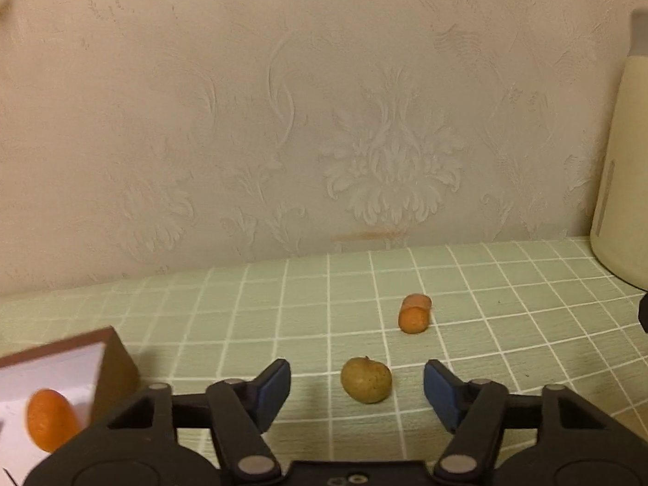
- If the photo were mistakenly rotated 180 degrees and then flipped left-to-right, which side of centre would the embossed floral wallpaper be on, left or right?
- Left
- Adding atmospheric haze in post, where far objects fade toward gray, which of the embossed floral wallpaper or the yellow-green fruit near (365, 379) would fade more toward gray?
- The embossed floral wallpaper
- For someone standing across from the camera and looking straight back at it, is the embossed floral wallpaper to the left or right of the yellow-green fruit near (365, 379)?
- Right
- When rendering a z-buffer whose values increase with distance from the camera, which has the smaller value, the embossed floral wallpaper or the yellow-green fruit near (365, 379)?
- The yellow-green fruit
